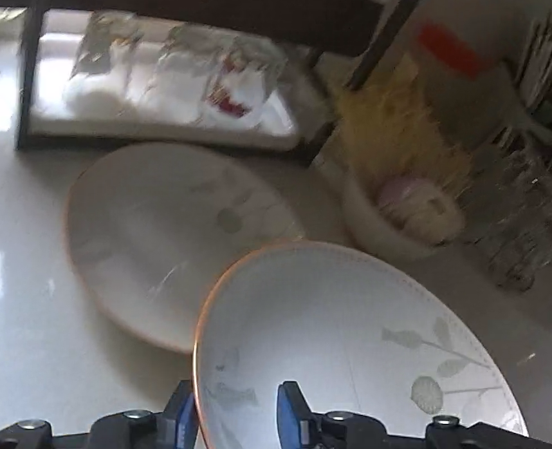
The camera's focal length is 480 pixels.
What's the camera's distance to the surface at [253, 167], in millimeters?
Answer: 463 mm.
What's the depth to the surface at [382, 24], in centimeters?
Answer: 43.1 cm.
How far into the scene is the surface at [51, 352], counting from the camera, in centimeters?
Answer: 26.5 cm.
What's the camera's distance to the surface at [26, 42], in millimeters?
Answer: 283 mm.
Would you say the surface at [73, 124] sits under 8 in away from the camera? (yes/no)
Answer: No.
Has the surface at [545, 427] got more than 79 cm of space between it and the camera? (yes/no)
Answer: No.
